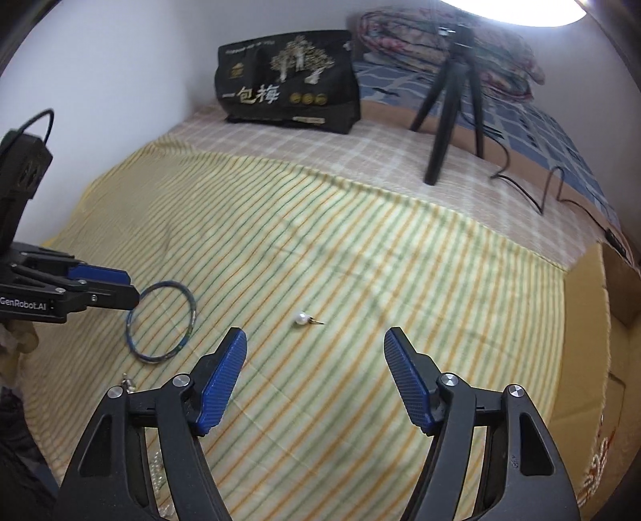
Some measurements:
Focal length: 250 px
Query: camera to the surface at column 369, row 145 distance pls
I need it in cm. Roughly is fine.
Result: Approx. 28 cm
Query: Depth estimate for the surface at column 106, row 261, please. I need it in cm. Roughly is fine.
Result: Approx. 20 cm
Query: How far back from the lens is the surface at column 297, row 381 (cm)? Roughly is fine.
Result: Approx. 14 cm
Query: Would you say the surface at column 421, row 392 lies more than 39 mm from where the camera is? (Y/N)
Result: Y
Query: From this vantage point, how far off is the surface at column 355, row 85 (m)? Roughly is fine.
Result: Approx. 0.27 m
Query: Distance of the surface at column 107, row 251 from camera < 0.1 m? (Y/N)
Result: N
